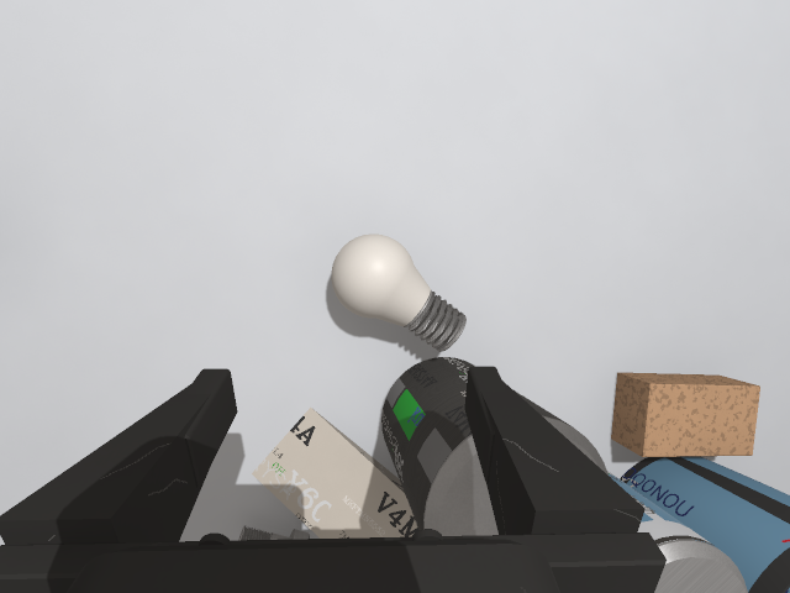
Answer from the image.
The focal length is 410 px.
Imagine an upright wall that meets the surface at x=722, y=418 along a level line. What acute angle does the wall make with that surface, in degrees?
90°
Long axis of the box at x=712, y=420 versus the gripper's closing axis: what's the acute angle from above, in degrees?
4°
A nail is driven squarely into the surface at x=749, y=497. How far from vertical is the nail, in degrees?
88°
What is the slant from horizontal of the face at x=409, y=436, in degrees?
90°
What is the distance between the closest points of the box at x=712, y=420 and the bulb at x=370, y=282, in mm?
122 mm
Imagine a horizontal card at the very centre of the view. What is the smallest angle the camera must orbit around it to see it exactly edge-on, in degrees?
79°
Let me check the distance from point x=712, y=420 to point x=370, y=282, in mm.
232 mm
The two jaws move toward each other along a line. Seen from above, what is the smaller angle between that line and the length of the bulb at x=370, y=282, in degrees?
36°
